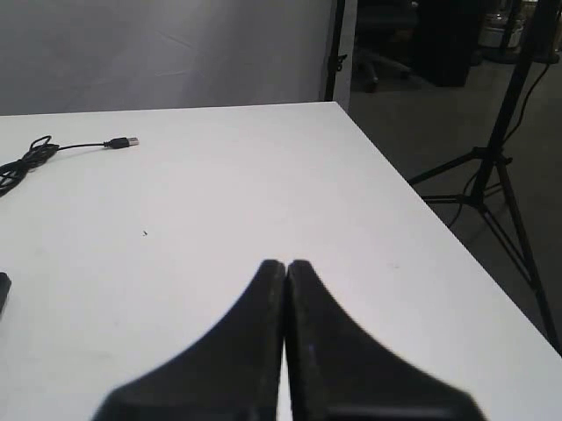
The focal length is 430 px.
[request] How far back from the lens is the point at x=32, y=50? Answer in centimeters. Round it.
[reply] 91 centimeters
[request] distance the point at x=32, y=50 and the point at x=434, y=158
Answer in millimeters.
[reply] 1806 millimeters
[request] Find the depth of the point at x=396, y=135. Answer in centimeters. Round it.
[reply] 237 centimeters
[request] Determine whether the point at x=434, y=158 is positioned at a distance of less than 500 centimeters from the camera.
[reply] yes
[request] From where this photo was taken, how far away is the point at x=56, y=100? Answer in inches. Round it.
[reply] 38 inches
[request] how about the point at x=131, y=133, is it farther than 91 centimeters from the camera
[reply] no
